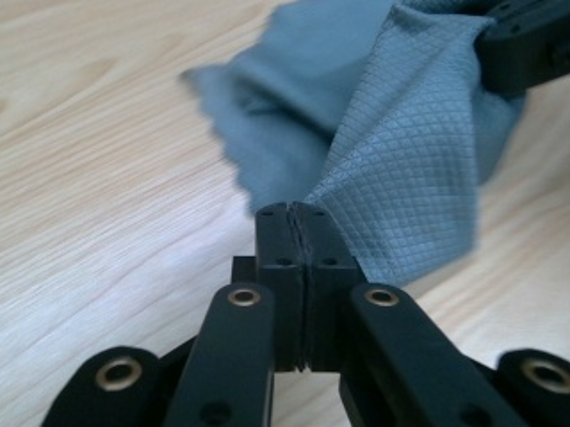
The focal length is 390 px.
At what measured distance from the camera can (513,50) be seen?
0.357ft

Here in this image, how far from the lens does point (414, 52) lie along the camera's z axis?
0.121 metres

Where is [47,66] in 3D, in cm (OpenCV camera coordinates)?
(-10.7, -6.6, 16.5)

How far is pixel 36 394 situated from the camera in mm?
105

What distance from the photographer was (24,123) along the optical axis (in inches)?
5.84

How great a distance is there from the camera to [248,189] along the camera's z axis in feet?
0.492

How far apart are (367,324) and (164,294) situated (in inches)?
3.18

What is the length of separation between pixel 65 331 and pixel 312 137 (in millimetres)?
118

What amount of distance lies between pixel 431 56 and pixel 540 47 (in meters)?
0.033

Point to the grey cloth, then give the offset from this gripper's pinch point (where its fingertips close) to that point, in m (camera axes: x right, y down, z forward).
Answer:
(399, 168), offset (0.030, -0.019, -0.012)

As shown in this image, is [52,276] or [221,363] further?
[52,276]

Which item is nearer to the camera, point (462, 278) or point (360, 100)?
point (360, 100)

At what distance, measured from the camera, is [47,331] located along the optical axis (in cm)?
11.3

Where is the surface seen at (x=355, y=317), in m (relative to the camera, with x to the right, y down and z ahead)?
(0.012, 0.018, 0.068)

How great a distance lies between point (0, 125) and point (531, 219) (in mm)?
218

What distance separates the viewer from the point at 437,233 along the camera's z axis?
116 millimetres

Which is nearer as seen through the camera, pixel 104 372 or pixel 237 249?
pixel 104 372

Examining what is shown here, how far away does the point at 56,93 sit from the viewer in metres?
0.158
